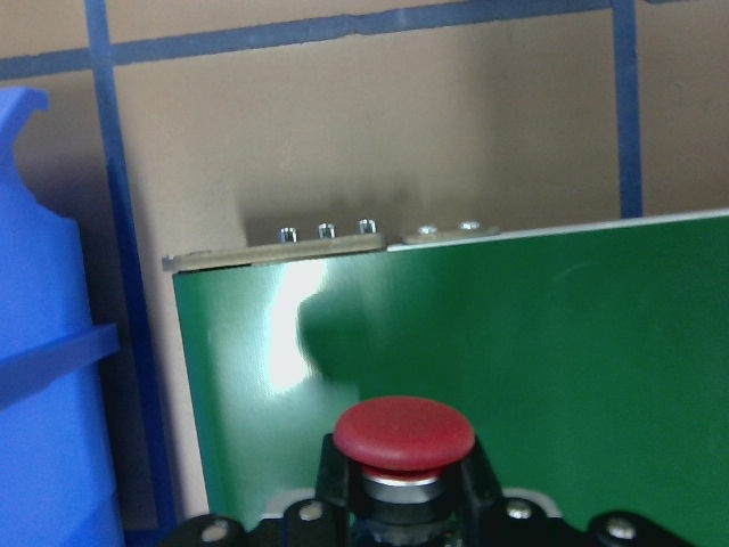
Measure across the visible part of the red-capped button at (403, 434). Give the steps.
Real size ≈ 3.6 cm
Opposite edges: (334, 434), (473, 434)
Size in the image = 473 - 334 = 139 px
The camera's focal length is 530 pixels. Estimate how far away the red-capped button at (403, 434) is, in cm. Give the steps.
Distance = focal length * real size / size in the image = 530 * 3.6 / 139 = 13.7 cm
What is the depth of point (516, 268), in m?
0.181
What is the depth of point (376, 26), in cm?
24.1
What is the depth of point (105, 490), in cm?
25.9
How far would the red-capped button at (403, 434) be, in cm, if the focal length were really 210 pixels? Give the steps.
Distance = focal length * real size / size in the image = 210 * 3.6 / 139 = 5.4 cm
